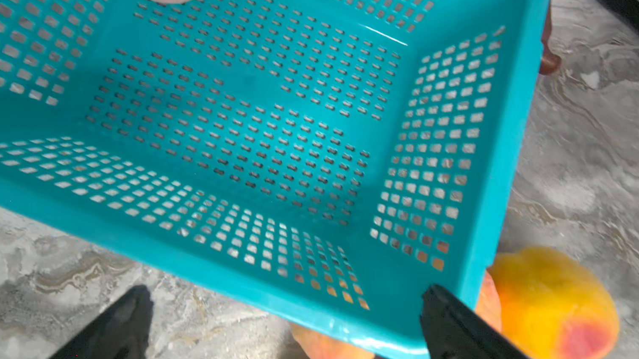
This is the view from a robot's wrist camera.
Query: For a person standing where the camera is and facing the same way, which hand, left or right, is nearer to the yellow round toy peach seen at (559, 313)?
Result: right
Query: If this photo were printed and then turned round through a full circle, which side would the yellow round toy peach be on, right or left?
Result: right
